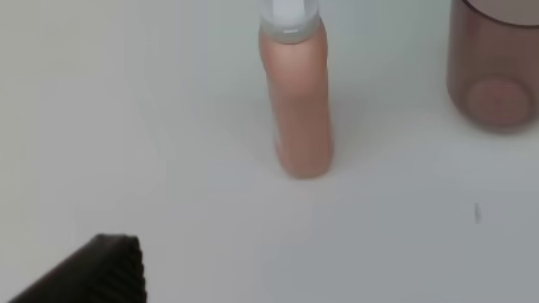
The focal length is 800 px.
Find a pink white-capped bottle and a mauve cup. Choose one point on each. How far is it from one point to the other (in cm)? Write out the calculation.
Pink white-capped bottle: pixel (297, 86), depth: about 38.3 cm
Mauve cup: pixel (514, 32), depth: about 38.3 cm
Difference in the image plane: about 10.7 cm
Depth difference = 38.3 - 38.3 = 0.0 cm
Total distance = sqrt(difference in the image plane^2 + depth difference^2) = sqrt(10.7^2 + 0.0^2) = 10.7 cm
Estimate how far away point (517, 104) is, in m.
0.433
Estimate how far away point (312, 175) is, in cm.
43.9
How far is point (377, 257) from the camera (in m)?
0.410
